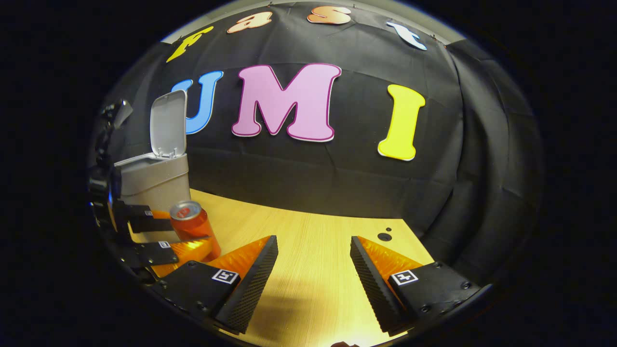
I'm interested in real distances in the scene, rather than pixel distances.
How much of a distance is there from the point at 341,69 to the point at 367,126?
238 millimetres

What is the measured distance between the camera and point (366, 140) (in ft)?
1.507

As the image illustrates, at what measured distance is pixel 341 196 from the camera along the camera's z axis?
563 mm

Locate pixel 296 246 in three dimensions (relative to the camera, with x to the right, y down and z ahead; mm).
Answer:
(-46, 224, 407)

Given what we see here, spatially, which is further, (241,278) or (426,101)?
(426,101)

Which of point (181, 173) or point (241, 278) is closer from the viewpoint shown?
point (241, 278)

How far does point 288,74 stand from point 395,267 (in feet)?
1.809

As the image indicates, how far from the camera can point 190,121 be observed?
437 mm

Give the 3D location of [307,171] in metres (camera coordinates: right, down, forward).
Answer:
(-0.015, -0.027, 0.521)

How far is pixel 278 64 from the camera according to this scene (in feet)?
1.188

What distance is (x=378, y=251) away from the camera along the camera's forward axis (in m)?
0.104

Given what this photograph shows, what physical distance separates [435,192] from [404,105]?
0.458m

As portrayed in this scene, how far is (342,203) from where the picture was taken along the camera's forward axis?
22.75 inches

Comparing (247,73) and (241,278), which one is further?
(247,73)

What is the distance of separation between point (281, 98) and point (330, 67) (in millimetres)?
199

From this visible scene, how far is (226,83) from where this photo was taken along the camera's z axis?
38.5cm

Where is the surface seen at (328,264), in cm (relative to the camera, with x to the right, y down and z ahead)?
(4.3, 26.0, 35.1)

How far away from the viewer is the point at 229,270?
0.240 feet

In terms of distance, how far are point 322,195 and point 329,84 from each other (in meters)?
0.438

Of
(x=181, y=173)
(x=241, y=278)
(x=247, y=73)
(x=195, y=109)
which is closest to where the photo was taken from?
(x=241, y=278)

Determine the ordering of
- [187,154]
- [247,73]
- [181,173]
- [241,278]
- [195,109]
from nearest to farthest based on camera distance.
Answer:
1. [241,278]
2. [181,173]
3. [247,73]
4. [195,109]
5. [187,154]

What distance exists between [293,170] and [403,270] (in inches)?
18.86

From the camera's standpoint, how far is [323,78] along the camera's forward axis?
1.242ft
